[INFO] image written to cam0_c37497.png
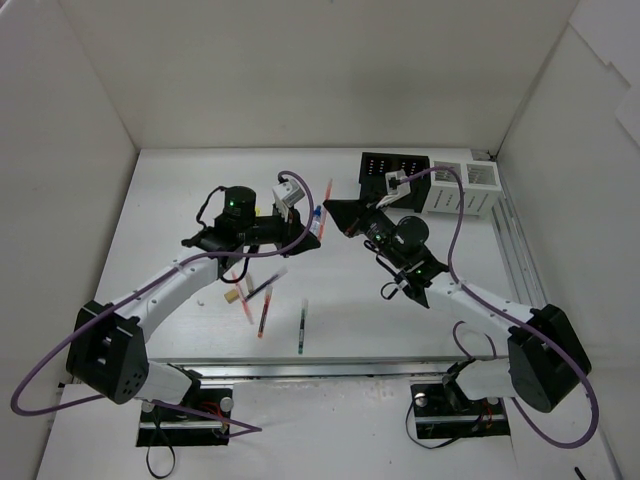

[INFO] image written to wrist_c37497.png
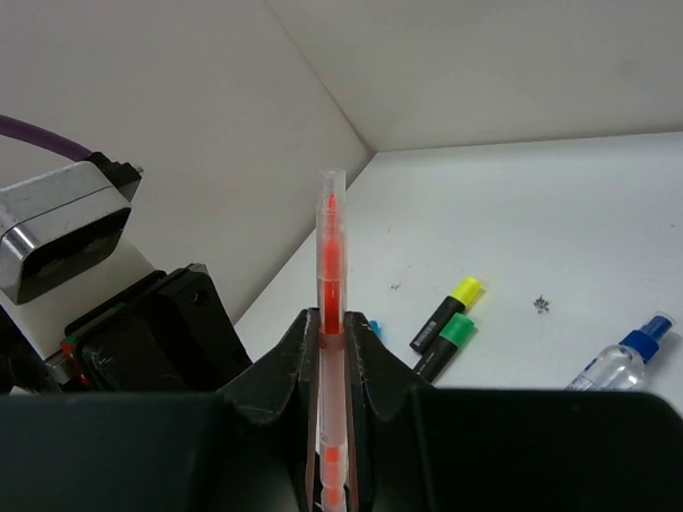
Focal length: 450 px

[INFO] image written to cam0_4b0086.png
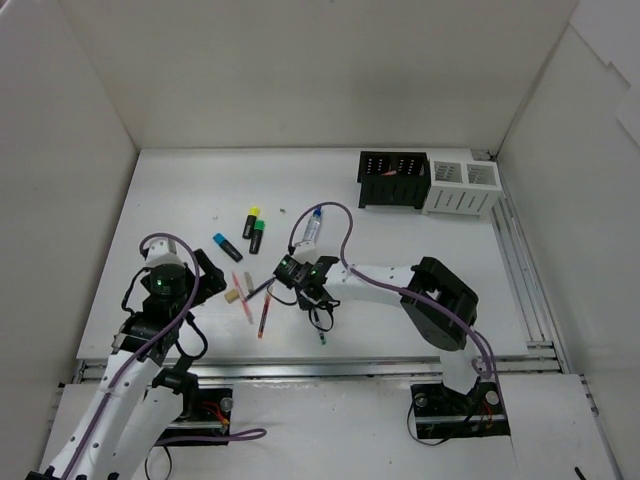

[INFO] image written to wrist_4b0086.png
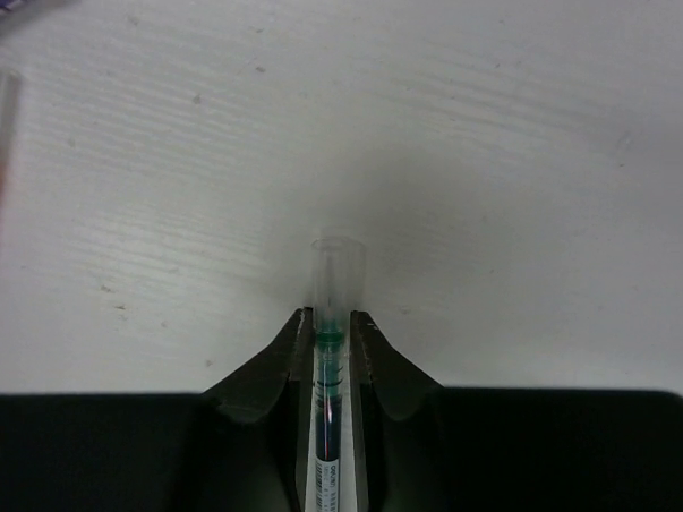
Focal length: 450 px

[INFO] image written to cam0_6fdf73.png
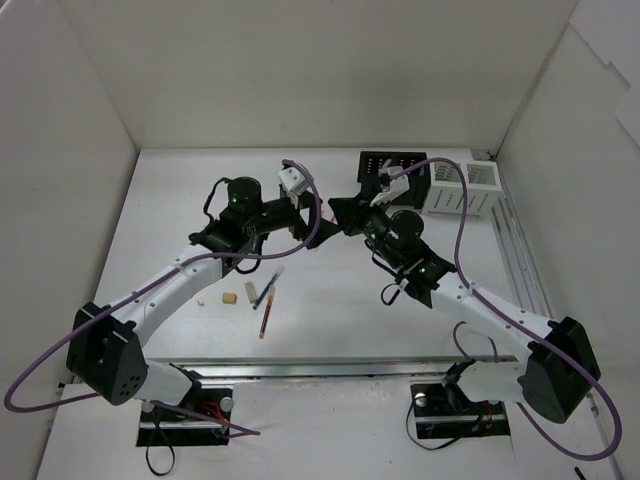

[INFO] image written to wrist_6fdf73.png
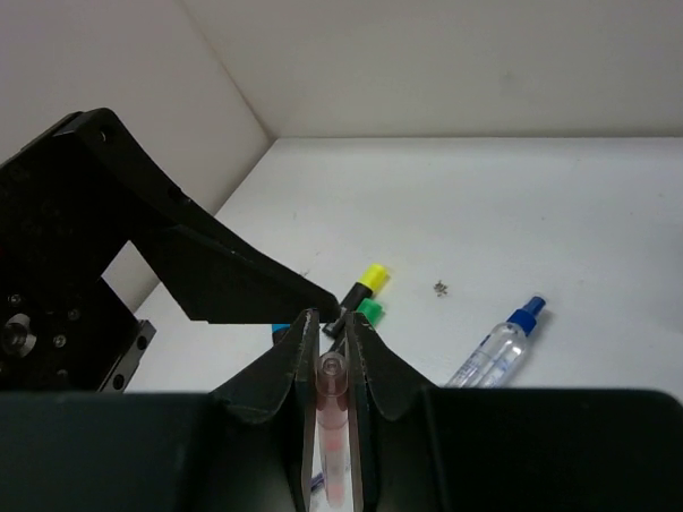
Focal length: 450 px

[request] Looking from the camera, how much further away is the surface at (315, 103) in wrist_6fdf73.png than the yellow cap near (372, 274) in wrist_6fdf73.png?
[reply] 22.4cm
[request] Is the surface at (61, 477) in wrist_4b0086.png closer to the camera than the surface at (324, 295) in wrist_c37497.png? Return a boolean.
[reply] true
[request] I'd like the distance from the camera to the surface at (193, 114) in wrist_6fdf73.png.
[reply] 77.1cm
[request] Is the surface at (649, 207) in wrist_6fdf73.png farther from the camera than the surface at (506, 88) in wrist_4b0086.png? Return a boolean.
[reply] true
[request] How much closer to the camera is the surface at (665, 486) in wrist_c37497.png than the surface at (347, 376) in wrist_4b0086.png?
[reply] 12.7cm
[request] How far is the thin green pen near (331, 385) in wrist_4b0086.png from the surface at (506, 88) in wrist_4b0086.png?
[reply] 11.0cm
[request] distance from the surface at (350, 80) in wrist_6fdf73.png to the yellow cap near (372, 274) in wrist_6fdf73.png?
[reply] 32.6cm
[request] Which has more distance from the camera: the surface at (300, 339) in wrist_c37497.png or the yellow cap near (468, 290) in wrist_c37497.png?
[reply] the yellow cap near (468, 290) in wrist_c37497.png
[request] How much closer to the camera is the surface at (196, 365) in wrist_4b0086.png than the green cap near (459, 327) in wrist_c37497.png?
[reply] 31.5cm
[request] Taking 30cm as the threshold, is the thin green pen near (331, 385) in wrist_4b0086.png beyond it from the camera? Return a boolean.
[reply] false
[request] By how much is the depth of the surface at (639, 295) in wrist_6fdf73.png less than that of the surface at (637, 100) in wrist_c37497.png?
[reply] 10.7cm
